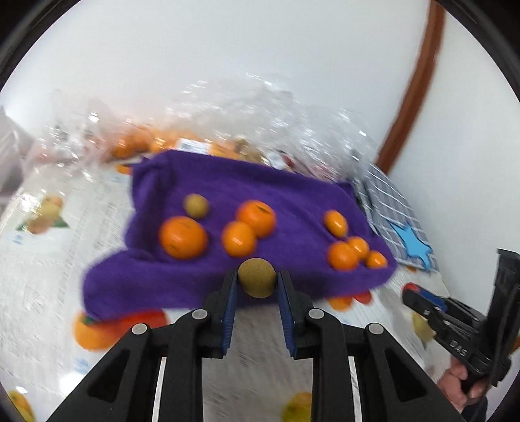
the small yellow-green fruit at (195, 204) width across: 3 cm.
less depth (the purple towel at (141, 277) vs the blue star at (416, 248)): The purple towel.
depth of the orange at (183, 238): 16 cm.
